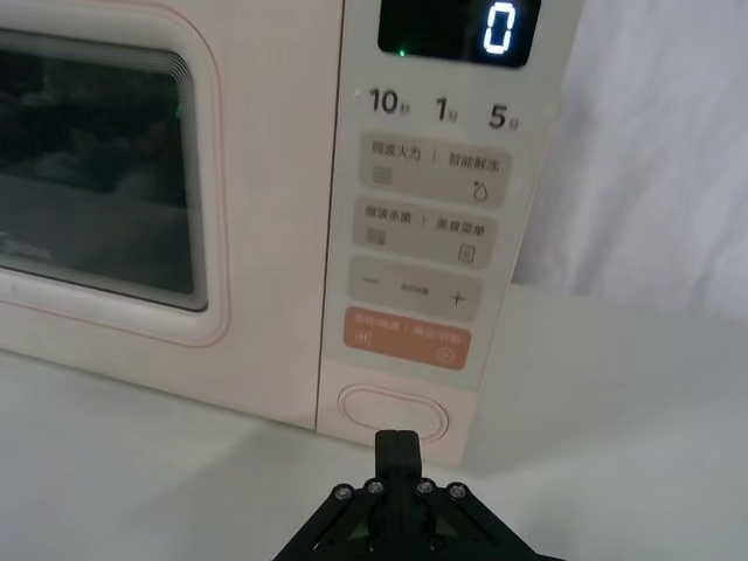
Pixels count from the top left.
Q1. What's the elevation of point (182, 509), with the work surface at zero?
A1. approximately 0 in

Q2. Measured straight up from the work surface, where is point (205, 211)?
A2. approximately 5 in

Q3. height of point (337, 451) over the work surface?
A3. approximately 0 in

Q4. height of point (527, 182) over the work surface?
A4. approximately 7 in

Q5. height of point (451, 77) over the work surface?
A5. approximately 8 in

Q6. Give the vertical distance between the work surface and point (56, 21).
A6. approximately 8 in

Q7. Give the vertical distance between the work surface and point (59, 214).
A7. approximately 4 in

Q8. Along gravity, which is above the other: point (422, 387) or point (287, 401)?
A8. point (422, 387)

